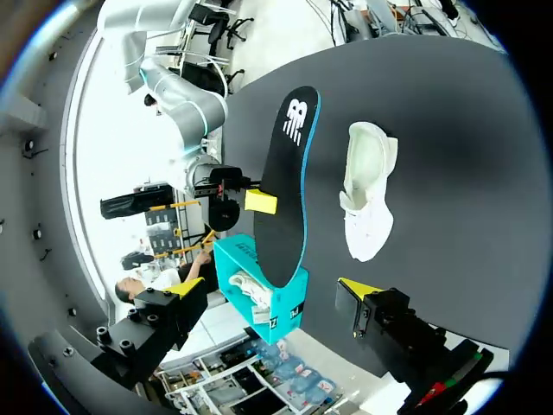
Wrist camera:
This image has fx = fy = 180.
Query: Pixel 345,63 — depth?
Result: 328 mm
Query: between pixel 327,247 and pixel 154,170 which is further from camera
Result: Pixel 154,170
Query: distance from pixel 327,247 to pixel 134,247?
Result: 3305 mm
